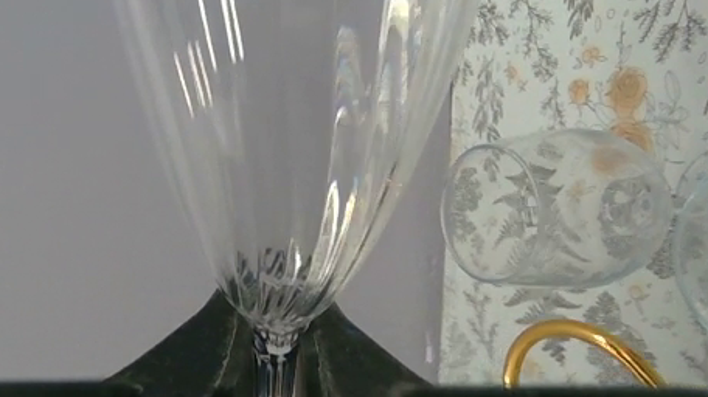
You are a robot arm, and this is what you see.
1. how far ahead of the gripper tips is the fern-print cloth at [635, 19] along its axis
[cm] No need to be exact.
28
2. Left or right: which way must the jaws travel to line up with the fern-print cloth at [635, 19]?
right
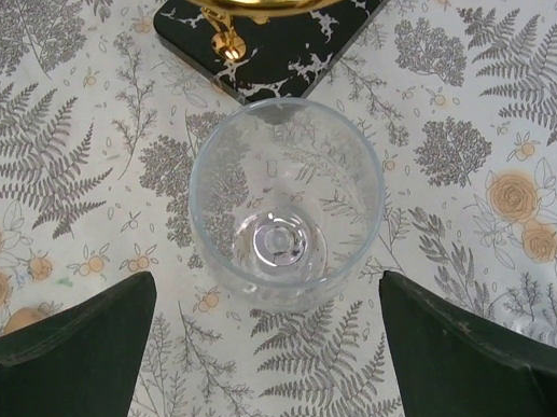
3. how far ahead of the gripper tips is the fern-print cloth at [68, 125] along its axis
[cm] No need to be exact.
21
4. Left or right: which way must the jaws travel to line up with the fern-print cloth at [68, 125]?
left
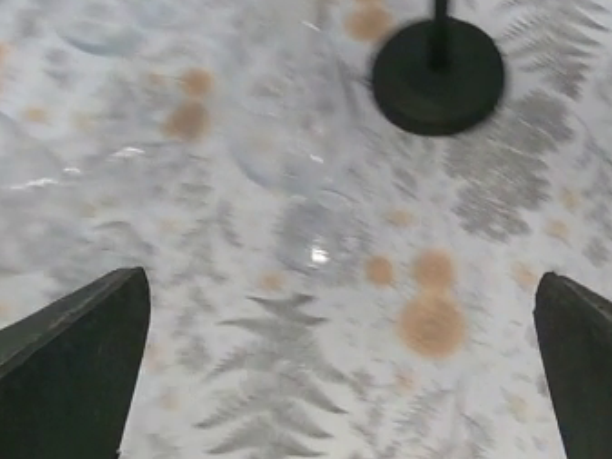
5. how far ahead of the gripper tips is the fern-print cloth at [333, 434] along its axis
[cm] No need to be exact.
10
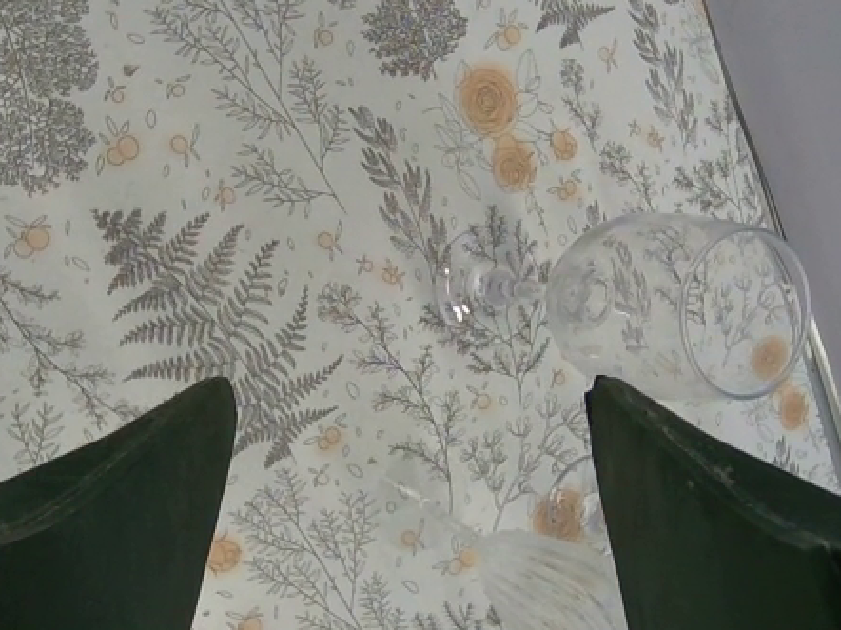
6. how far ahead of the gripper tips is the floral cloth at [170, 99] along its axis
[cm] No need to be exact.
23
